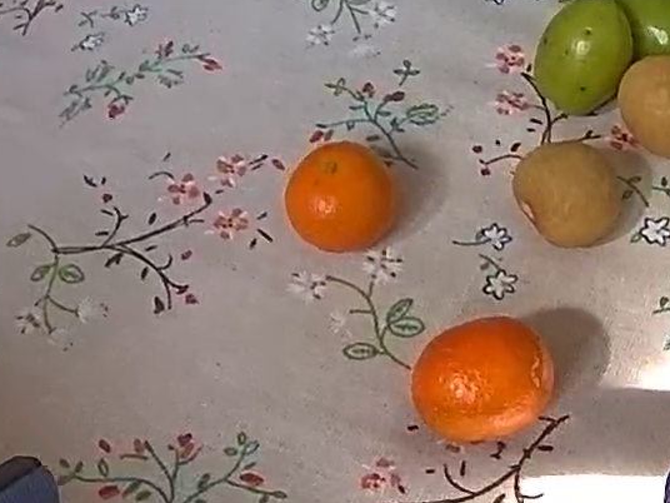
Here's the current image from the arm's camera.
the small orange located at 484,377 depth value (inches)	8
